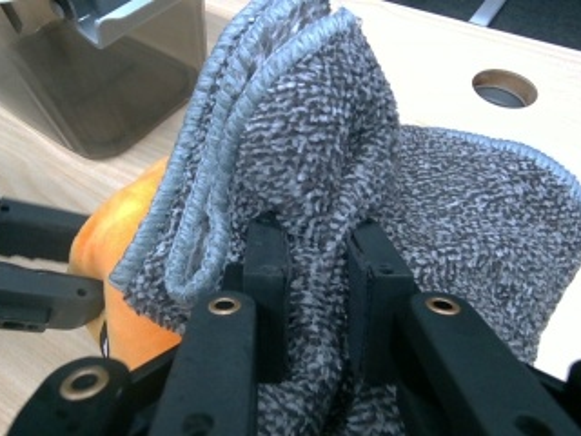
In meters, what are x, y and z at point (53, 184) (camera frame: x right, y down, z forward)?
(-0.162, -0.023, 0.262)

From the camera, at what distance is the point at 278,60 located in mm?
88

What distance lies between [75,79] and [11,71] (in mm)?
37

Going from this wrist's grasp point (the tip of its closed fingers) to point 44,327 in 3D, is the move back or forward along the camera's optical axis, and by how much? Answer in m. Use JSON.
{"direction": "forward", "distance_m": 0.019}

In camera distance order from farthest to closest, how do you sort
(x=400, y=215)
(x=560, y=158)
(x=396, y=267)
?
(x=560, y=158) → (x=400, y=215) → (x=396, y=267)

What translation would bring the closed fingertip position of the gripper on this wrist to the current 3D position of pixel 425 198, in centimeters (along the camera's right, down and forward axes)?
(3.8, -1.2, 1.2)

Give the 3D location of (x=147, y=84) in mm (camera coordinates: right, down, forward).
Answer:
(-96, -90, 261)

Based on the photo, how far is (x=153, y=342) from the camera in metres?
0.099

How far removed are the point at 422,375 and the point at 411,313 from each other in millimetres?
10

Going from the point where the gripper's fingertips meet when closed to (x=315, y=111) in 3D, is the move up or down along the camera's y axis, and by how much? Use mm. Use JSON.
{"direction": "up", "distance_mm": 30}

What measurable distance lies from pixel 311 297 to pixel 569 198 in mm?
88

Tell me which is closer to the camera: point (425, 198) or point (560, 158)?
point (425, 198)

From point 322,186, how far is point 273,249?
0.064ft

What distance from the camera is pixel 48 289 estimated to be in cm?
12.1

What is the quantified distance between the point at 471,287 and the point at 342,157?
0.046 meters

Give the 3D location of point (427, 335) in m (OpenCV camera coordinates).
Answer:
(0.022, 0.019, 0.063)

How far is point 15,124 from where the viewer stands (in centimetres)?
29.5

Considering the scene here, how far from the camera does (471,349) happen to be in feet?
0.196

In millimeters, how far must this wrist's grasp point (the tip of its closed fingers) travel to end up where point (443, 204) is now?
45

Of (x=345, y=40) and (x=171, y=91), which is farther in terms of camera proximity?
(x=171, y=91)

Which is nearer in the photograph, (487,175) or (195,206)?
(195,206)

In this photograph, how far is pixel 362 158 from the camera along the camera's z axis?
0.319ft

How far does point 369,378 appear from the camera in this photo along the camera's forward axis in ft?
0.264

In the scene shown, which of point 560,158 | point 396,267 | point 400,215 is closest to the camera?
point 396,267

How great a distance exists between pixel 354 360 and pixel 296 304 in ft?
0.055

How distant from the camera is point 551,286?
0.351 ft

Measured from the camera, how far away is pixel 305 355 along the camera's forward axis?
0.273ft
